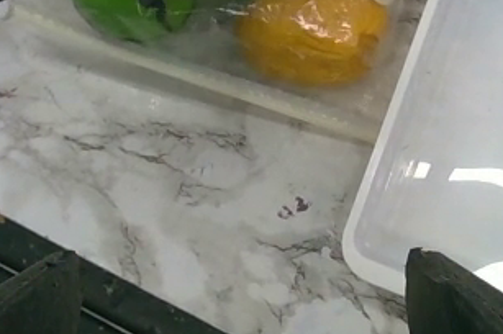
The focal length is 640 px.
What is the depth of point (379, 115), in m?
0.409
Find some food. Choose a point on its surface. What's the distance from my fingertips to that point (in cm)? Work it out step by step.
Where the fingertips would meet: pixel (245, 270), depth ≈ 14.9 cm
Food: pixel (310, 35), depth ≈ 36.3 cm
Ahead = object depth - fingertip depth = 36.3 - 14.9 = 21.4 cm
Right of the fingertips ≈ 2.8 cm
Down from the fingertips ≈ -10.5 cm
Total distance = √(ahead² + right² + down²) = √(21.4² + 2.8² + (-10.5)²) = 24.0 cm
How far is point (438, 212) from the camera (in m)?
0.394
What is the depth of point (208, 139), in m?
0.423
